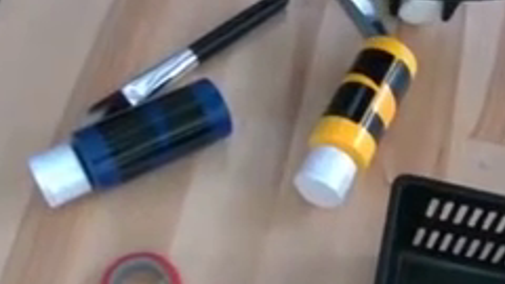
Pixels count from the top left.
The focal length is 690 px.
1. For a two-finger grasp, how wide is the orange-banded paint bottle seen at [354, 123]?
3.1 centimeters.
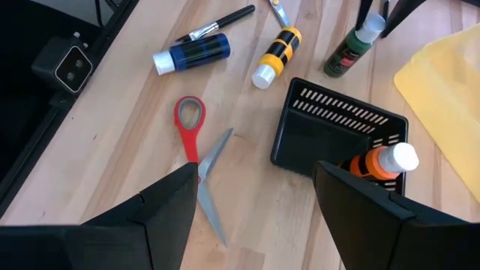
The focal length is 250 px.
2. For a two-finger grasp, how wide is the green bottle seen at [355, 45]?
3.1 centimeters.
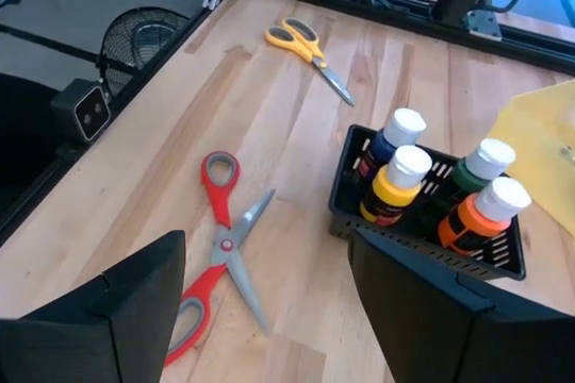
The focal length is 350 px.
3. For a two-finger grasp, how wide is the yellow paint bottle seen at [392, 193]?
3.1 centimeters.
